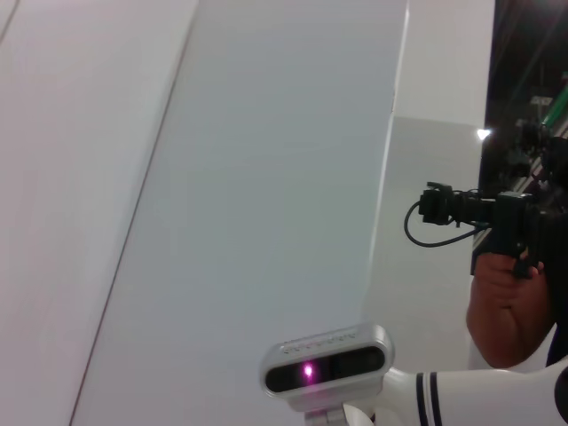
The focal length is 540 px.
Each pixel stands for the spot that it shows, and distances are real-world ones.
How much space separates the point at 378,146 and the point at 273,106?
0.632 ft

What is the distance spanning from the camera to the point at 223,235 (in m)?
0.865

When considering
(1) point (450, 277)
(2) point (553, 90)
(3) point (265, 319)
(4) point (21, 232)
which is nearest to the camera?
(4) point (21, 232)

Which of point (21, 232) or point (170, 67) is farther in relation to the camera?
point (170, 67)

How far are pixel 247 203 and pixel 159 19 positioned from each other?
333 millimetres

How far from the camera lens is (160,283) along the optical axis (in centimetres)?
85.1

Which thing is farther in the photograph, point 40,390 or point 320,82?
point 320,82

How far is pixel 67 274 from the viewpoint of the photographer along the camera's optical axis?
0.733 metres

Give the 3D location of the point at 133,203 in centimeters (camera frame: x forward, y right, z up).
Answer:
(88.7, -23.7, 1.9)

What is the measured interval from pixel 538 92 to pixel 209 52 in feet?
15.147

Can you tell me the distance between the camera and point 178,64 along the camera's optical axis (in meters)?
0.976

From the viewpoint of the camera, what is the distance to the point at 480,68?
2030 millimetres

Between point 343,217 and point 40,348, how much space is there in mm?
468

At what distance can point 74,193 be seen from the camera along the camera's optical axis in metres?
0.719

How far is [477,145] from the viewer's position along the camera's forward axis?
6.526 feet

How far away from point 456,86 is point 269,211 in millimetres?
1411

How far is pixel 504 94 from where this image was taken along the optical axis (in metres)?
4.845

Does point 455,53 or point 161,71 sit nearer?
point 161,71

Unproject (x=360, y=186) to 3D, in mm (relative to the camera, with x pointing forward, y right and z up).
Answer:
(870, 133, 46)

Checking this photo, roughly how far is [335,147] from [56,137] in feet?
1.411

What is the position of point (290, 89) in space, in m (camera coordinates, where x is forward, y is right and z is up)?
(0.937, 0.022, 0.219)

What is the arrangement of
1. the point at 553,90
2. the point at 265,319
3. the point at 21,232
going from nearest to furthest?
the point at 21,232
the point at 265,319
the point at 553,90

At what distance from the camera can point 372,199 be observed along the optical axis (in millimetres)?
861
